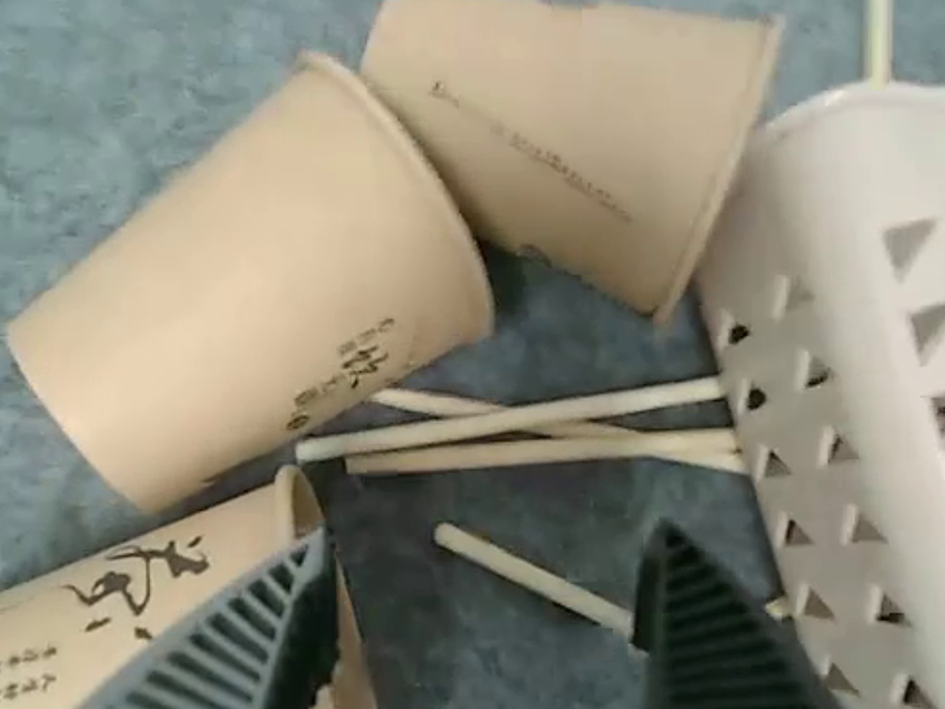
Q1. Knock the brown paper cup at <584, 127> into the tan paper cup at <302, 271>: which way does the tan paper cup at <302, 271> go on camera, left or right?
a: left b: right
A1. a

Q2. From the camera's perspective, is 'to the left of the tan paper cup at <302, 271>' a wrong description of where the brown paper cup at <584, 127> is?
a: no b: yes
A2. b

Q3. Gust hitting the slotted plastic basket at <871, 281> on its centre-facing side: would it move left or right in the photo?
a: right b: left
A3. a

